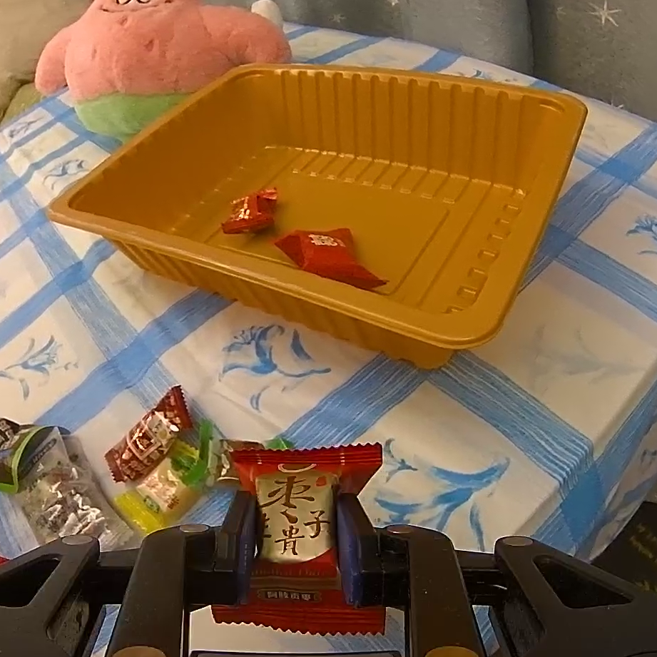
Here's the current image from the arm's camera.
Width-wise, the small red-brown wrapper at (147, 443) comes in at 2 centimeters.
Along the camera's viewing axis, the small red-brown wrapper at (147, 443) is 25 centimeters out.
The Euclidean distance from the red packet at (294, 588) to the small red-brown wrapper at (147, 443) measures 14 centimeters.
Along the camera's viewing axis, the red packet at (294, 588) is 12 centimeters out.
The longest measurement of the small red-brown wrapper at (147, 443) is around 5 centimeters.
